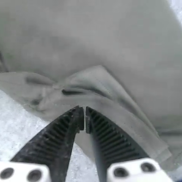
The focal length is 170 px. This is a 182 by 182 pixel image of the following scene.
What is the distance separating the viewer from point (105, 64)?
15.0 cm

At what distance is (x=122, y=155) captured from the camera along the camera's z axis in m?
0.087

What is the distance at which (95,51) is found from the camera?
146 millimetres

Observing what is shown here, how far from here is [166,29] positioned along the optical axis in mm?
139

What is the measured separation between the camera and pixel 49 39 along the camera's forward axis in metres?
0.143

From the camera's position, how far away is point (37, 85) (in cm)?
15.4

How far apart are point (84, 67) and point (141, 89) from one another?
0.182 feet

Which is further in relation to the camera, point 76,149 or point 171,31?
point 76,149

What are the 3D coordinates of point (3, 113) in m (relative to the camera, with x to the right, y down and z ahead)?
(-0.087, 0.022, 0.173)

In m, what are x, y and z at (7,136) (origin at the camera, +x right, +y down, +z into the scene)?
(-0.088, 0.048, 0.183)

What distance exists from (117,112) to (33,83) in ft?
0.266

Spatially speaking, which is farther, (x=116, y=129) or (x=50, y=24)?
(x=50, y=24)

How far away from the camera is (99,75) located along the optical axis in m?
0.151

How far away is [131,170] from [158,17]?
11.6 centimetres

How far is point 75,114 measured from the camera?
0.405ft

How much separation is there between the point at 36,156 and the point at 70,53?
90 millimetres

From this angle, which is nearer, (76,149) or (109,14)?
(109,14)
